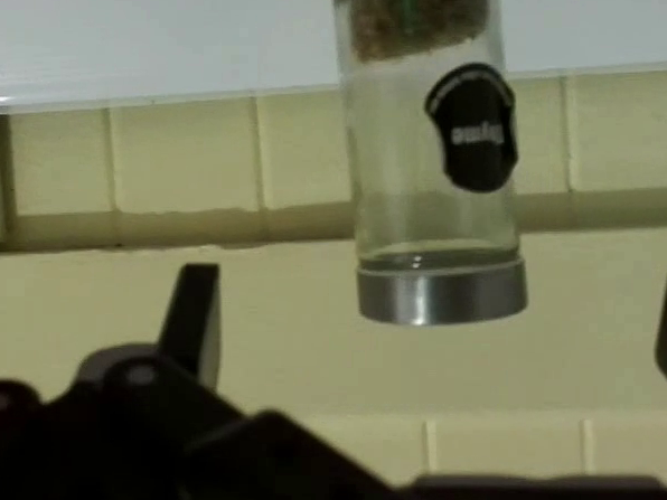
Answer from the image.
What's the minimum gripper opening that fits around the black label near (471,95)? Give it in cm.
2.1 cm.

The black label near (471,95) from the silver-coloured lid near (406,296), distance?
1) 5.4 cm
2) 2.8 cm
1)

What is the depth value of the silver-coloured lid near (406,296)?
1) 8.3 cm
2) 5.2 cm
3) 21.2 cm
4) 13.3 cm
3)

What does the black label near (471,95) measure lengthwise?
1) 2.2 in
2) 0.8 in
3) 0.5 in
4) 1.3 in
4)

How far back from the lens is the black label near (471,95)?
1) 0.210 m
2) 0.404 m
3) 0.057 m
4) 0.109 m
1)

